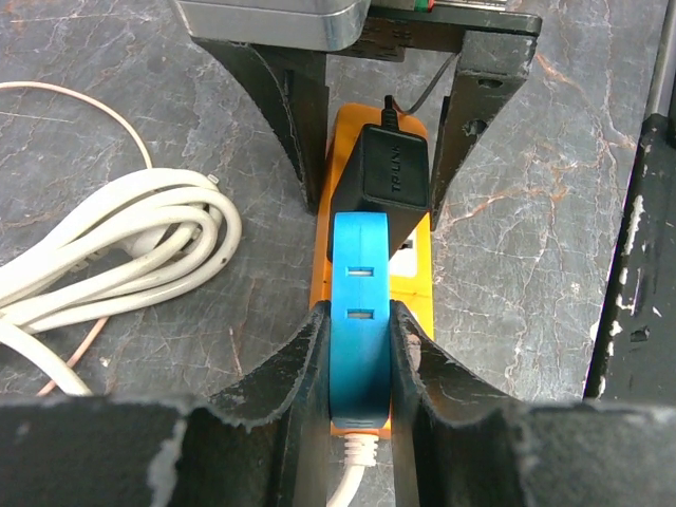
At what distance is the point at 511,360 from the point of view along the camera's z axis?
0.223 meters

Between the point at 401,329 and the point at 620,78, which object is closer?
the point at 401,329

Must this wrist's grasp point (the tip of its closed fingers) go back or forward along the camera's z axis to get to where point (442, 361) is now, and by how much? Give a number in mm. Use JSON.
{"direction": "back", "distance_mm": 56}

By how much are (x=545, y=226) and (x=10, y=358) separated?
0.278 m

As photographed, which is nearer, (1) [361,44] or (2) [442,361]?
(2) [442,361]

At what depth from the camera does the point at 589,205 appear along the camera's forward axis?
0.267m

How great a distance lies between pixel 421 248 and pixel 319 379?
130 mm

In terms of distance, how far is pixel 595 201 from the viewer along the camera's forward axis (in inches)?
10.59

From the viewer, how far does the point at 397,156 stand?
0.530 ft

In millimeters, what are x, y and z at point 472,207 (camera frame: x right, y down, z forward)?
(79, -27, 261)

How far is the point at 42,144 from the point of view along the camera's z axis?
26.0 cm

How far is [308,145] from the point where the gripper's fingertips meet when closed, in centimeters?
9.4

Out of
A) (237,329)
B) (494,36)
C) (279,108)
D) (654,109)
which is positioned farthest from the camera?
(654,109)

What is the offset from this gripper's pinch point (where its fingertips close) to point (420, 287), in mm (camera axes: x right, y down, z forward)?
(29, -4, 48)

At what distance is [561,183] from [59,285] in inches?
10.92

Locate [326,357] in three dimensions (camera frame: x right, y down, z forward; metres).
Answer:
(-0.002, 0.022, 0.097)

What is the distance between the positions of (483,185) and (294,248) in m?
0.119

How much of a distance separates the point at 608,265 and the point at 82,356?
27.5 centimetres

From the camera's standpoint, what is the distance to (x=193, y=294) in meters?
0.228

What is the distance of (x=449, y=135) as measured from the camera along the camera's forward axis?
0.176 metres

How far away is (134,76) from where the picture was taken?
0.936 ft

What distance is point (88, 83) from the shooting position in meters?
0.281

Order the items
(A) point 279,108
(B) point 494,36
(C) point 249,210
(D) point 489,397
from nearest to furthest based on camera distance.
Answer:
(D) point 489,397 → (B) point 494,36 → (A) point 279,108 → (C) point 249,210

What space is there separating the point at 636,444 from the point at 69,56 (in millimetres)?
345

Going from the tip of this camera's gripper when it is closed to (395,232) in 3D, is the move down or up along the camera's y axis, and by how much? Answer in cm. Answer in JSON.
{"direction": "up", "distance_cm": 2.7}

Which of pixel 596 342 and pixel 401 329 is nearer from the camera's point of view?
pixel 401 329

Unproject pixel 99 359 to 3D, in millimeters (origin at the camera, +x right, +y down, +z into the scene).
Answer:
(-107, 48, 212)
